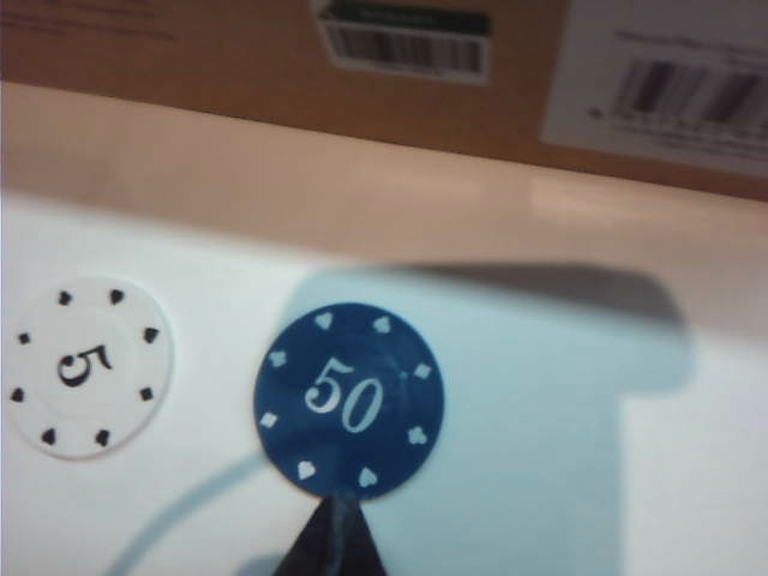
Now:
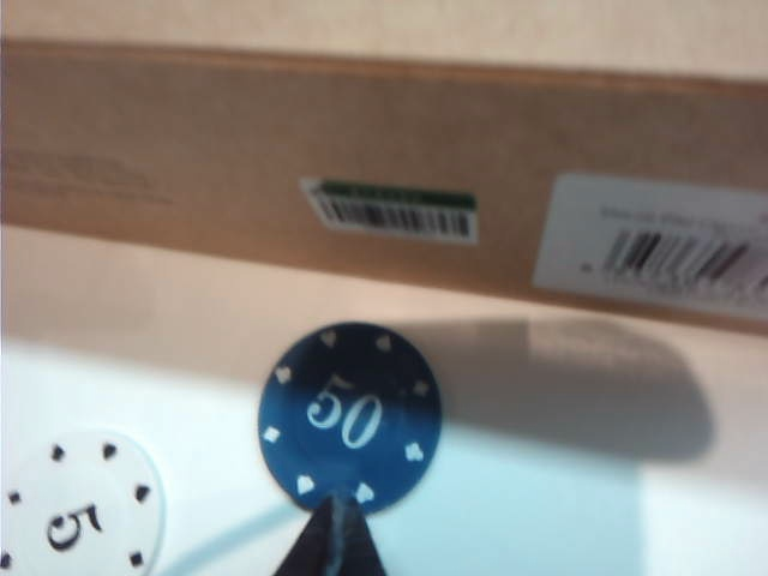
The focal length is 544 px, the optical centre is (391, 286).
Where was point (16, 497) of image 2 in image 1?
[25, 337]
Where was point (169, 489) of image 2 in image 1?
[176, 332]
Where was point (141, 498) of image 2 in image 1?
[150, 339]
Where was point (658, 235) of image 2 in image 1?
[669, 66]
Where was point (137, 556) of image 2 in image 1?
[147, 390]
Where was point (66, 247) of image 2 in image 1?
[66, 101]
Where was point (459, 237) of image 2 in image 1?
[469, 74]
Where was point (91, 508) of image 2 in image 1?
[100, 348]
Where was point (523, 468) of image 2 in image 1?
[516, 319]
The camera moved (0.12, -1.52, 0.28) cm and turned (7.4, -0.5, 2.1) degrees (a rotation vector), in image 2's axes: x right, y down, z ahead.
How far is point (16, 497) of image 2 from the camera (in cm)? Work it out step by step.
In image 1: (25, 337)
Lens distortion: small
Corrected for the turn = (25, 337) rotated by (-7.4, 0.5, -2.1) degrees = (27, 422)
Shift in y = 422 − 497 = -75 px
Pixels from centre = 422 − 286 = 136 px
Depth = (focal length × move down − pixels from centre × move ahead) / shift = (544 × (-1.52) − 136 × 0.28) / (-75) = (-826.88 − 38.08) / (-75) = -864.96 / (-75) = 11.5 cm
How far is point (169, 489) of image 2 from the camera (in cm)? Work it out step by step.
In image 1: (176, 332)
Lens distortion: small
Corrected for the turn = (176, 332) rotated by (-7.4, 0.5, -2.1) degrees = (180, 412)
Shift in y = 412 − 489 = -77 px
Pixels from centre = 412 − 286 = 126 px
Depth = (focal length × move down − pixels from centre × move ahead) / shift = (544 × (-1.52) − 126 × 0.28) / (-77) = (-826.88 − 35.28) / (-77) = -862.16 / (-77) = 11.2 cm
